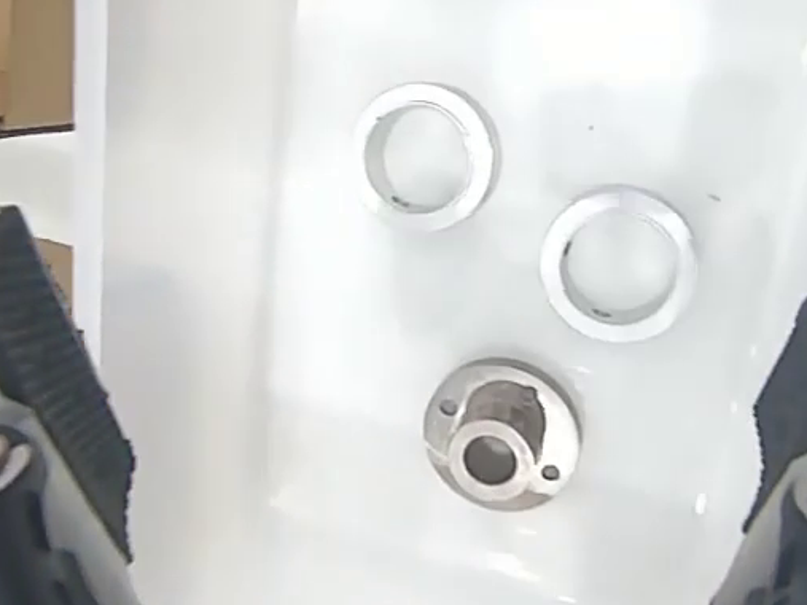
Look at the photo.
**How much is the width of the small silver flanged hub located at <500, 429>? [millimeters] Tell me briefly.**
Maybe 55 millimeters.

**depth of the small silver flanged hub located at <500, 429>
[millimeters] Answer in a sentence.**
It's about 250 millimeters away.

